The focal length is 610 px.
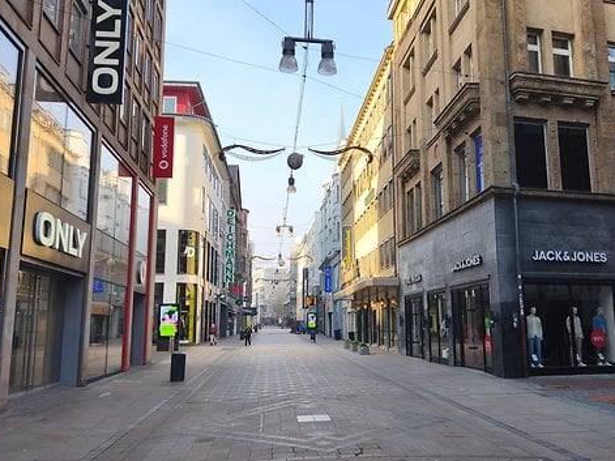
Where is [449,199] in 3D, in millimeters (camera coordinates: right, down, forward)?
(5572, -1226, 23492)

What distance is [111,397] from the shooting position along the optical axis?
48.7ft

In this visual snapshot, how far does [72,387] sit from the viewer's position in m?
16.8

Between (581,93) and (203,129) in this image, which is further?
(203,129)

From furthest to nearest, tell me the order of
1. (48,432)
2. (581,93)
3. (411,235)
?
(411,235), (581,93), (48,432)

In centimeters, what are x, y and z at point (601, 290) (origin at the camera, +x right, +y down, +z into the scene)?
(956, 195, 1935)

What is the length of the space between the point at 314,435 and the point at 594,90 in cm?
1584

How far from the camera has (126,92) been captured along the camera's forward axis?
22.1 meters

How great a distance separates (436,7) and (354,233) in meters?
29.1

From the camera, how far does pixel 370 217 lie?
44.6 meters

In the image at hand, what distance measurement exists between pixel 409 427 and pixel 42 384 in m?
10.4

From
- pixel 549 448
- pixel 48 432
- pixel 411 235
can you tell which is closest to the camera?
pixel 549 448

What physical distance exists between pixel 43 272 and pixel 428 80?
18837mm

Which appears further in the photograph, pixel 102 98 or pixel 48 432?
pixel 102 98

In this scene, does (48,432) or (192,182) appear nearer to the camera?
(48,432)

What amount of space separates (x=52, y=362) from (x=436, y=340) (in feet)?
48.8

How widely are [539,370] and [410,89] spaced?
17.2 m

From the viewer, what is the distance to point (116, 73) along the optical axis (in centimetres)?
1612

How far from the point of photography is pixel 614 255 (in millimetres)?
19337

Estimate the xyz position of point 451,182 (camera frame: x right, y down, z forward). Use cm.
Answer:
(566, -190, 2363)

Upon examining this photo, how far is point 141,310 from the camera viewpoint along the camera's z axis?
25800 mm

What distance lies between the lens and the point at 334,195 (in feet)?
243

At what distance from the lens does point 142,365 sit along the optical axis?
2532 centimetres
